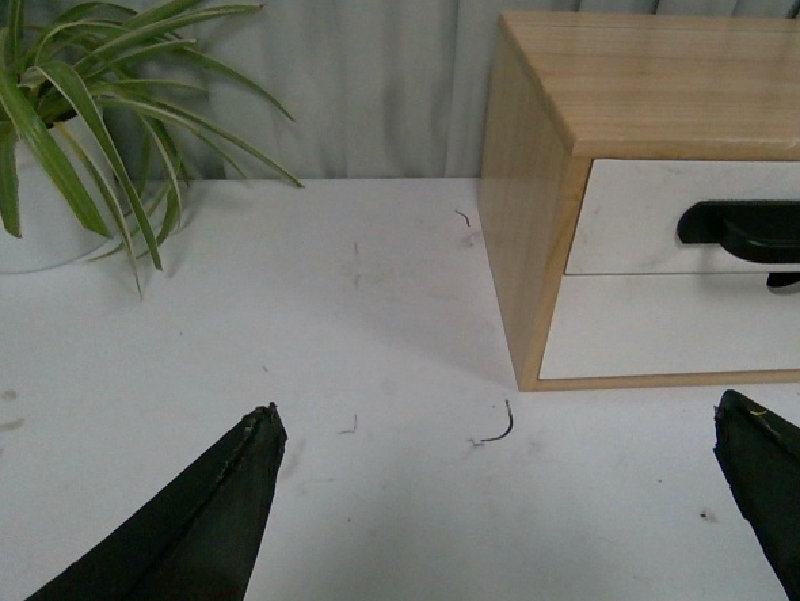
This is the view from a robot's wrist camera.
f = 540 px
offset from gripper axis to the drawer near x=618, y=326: Right 116 mm, down 137 mm.
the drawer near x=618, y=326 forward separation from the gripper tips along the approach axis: 223 mm.
